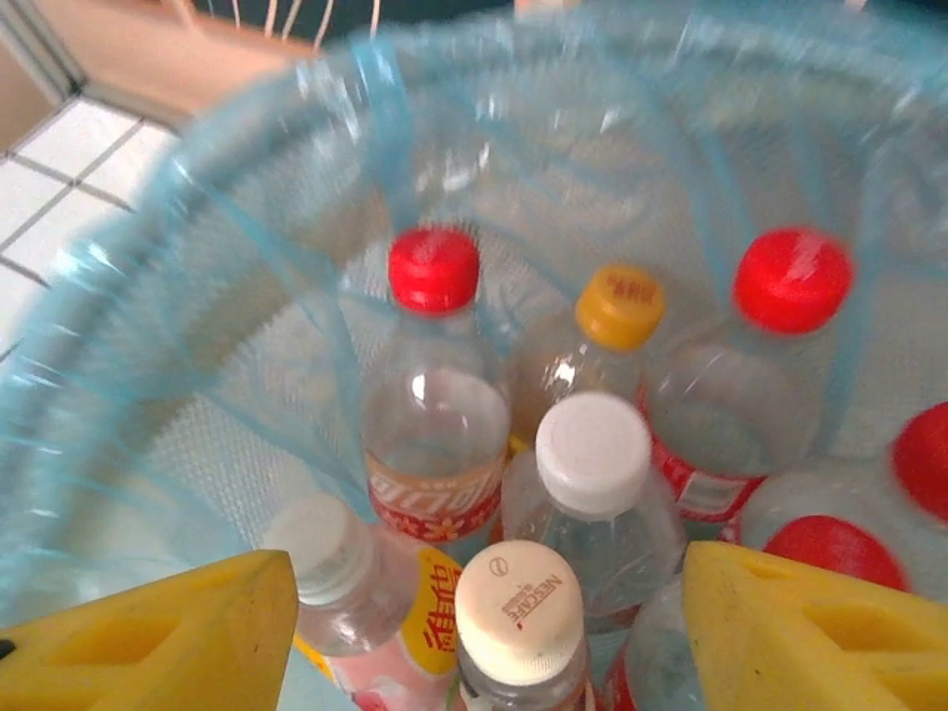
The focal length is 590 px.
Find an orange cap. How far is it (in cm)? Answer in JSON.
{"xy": [619, 304], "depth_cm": 21.8}
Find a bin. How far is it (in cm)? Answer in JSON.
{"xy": [282, 296], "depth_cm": 18.0}
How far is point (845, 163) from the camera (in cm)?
16.4
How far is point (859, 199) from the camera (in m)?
0.165
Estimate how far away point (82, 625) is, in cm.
6.8
